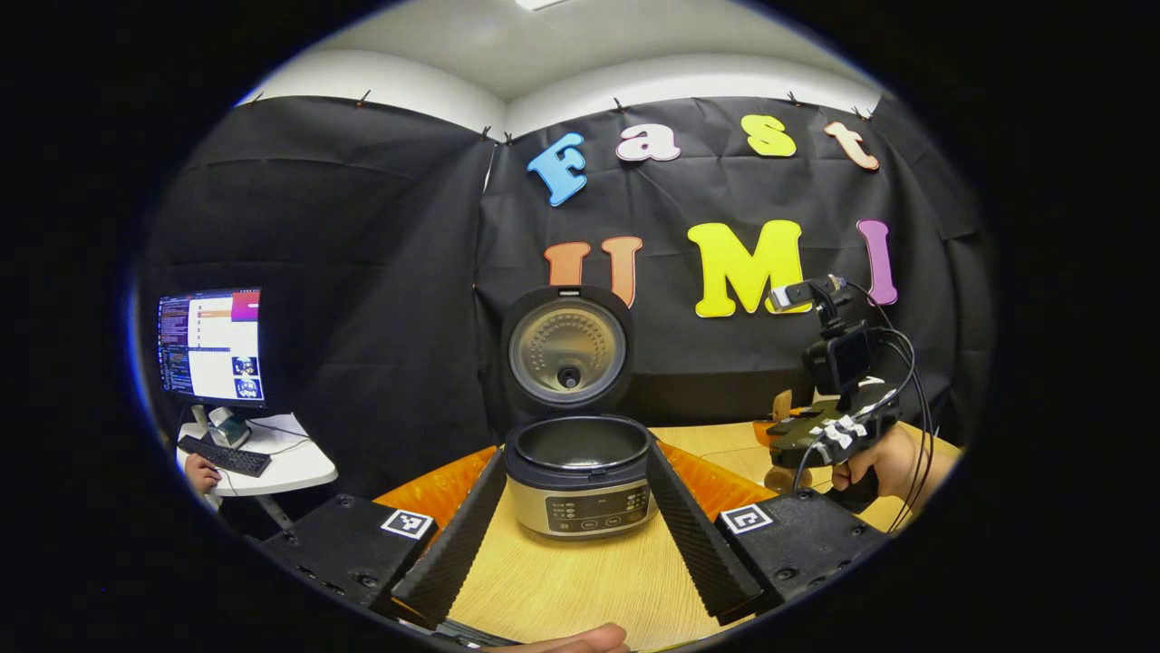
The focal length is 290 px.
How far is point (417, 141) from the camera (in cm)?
70.7
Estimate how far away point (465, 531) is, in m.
0.071
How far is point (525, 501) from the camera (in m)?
0.273
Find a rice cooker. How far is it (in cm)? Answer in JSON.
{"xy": [574, 447], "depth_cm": 40.8}
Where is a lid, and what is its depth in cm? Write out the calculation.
Position in the image: (569, 320)
Opposite edges: (504, 353), (630, 345)
Span in the image = √((630 - 504)² + (353 - 345)²) = 126 px
True span ≈ 20.3 cm
Distance from the camera = focal length · true span / span in the image = 290 · 20.3 / 126 = 46.7 cm
